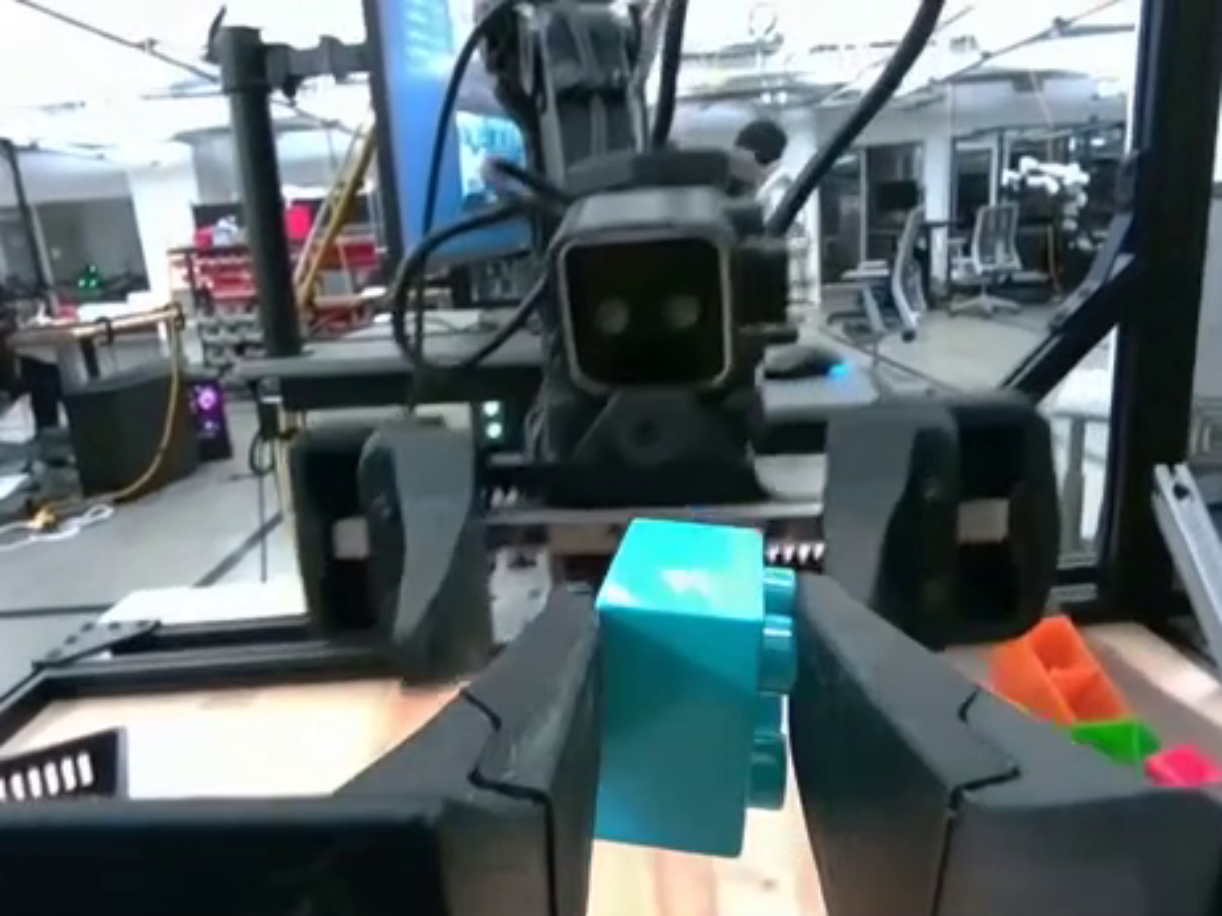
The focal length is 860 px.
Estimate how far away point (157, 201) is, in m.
5.006
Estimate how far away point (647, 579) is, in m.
0.105
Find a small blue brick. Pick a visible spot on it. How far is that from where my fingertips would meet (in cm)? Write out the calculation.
Where the fingertips would meet: at (694, 616), depth ~ 11.0 cm
Small blue brick: at (692, 605), depth ~ 9.9 cm
Forward = object depth - fingertip depth = 9.9 - 11.0 = -1.1 cm
Right of the fingertips ~ -0.1 cm
Down from the fingertips ~ -0.3 cm
Straight-line distance = sqrt(forward**2 + right**2 + down**2) = sqrt((-1.1)**2 + (-0.1)**2 + (-0.3)**2) = 1.1 cm
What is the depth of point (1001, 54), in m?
5.023
